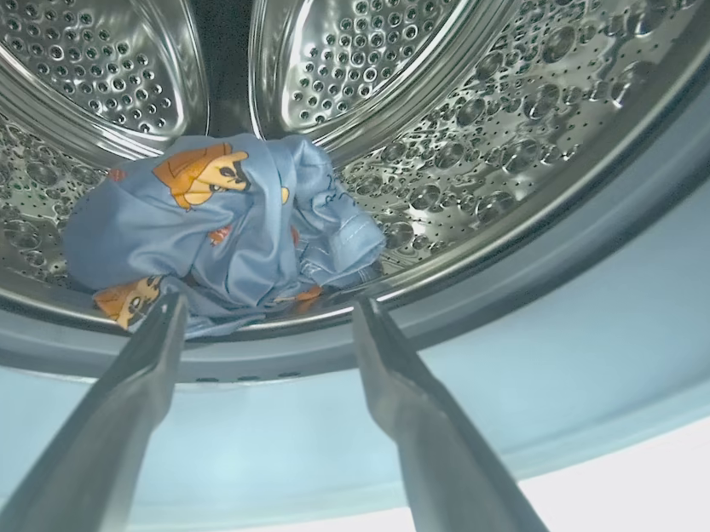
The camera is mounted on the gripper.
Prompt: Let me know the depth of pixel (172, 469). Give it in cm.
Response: 16.5cm

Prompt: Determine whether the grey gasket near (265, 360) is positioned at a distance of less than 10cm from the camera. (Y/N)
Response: N

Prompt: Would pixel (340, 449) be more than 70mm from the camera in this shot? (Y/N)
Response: Y

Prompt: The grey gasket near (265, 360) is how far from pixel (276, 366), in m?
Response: 0.006m

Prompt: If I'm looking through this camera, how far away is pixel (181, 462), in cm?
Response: 16.8cm

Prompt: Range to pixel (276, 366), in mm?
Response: 202mm

